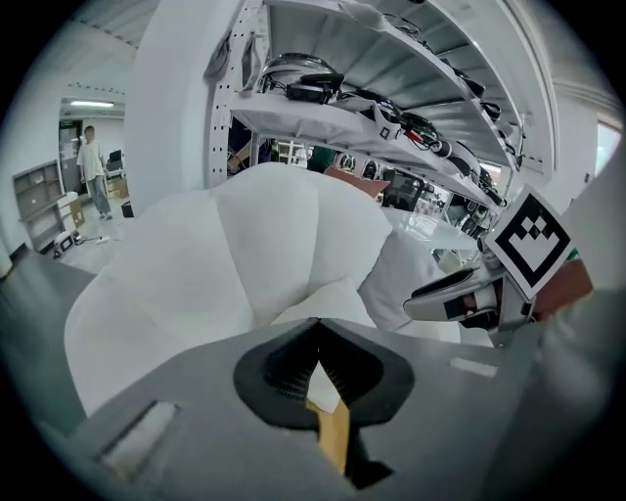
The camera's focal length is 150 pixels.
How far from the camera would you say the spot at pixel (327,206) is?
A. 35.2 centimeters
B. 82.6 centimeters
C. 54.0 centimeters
A
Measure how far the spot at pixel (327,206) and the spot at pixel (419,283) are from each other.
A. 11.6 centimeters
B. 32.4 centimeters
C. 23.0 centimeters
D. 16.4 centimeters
B
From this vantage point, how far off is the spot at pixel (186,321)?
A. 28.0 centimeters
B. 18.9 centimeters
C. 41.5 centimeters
B
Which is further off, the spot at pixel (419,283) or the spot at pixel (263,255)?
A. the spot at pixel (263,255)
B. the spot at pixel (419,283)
B
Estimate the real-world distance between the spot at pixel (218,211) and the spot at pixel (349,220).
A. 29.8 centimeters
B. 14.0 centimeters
A
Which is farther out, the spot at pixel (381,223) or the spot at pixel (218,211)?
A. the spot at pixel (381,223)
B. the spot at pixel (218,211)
A
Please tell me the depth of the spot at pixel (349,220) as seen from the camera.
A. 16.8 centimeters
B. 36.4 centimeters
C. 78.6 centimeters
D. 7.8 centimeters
B
